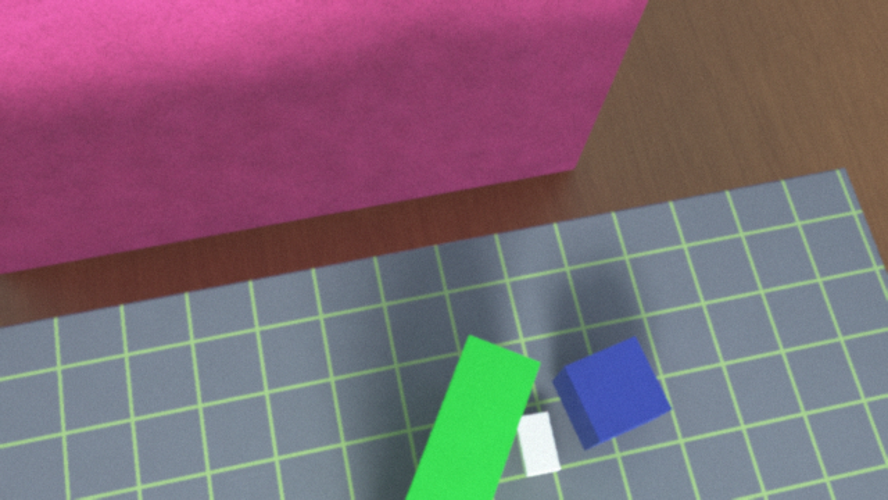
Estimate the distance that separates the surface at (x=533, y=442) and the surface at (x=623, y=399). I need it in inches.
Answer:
2.8
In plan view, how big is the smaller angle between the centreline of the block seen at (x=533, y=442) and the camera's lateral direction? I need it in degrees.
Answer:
79
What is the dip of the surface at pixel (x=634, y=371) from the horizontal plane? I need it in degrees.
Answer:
0
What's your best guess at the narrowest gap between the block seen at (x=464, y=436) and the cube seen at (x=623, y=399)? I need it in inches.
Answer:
1.4
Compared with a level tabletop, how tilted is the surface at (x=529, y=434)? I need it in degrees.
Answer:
0
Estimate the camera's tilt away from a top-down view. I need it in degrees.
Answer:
19
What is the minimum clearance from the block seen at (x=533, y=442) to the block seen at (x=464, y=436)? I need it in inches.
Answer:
0.2
